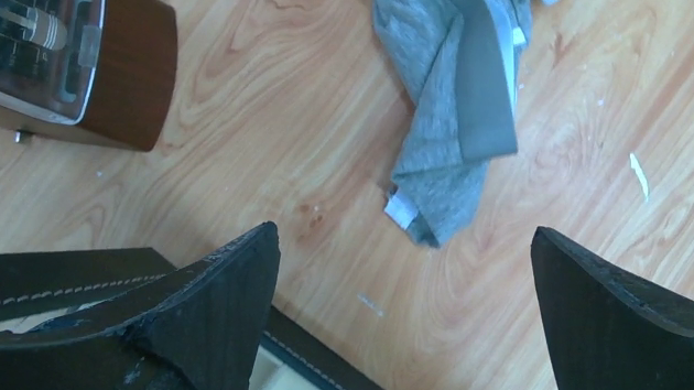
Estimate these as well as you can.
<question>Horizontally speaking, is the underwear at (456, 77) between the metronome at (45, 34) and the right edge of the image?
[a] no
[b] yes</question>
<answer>b</answer>
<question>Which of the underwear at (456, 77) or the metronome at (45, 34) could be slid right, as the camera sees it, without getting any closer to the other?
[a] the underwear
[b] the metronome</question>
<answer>a</answer>
